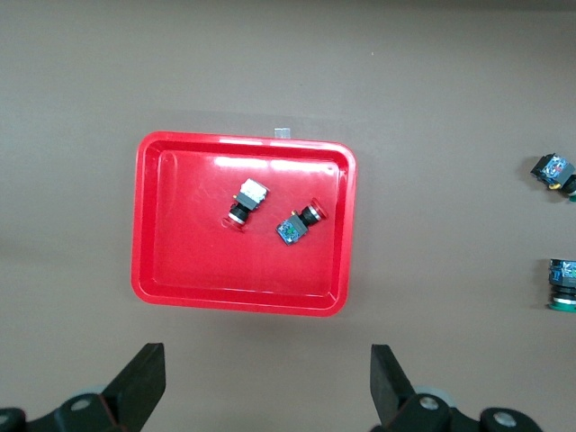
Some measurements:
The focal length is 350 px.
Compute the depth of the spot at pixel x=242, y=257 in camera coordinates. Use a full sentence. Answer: The camera sees the spot at pixel x=242, y=257 at a depth of 55.7 centimetres.
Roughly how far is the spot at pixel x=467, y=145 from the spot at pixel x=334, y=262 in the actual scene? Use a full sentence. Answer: The direct distance between the spot at pixel x=467, y=145 and the spot at pixel x=334, y=262 works out to 27.6 centimetres.
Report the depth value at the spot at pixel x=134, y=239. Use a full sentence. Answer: The spot at pixel x=134, y=239 appears at a camera distance of 52.8 centimetres.
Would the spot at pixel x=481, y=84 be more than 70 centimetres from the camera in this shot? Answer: no
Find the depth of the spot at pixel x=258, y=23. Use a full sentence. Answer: The range from the camera to the spot at pixel x=258, y=23 is 53.7 centimetres.
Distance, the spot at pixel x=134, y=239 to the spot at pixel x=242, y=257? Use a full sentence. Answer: The direct distance between the spot at pixel x=134, y=239 and the spot at pixel x=242, y=257 works out to 16.6 centimetres.
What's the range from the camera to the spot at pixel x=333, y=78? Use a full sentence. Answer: From the viewpoint of this photo, the spot at pixel x=333, y=78 is 53.9 centimetres away.
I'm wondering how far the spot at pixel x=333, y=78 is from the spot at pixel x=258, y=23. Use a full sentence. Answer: The Euclidean distance from the spot at pixel x=258, y=23 to the spot at pixel x=333, y=78 measures 14.4 centimetres.
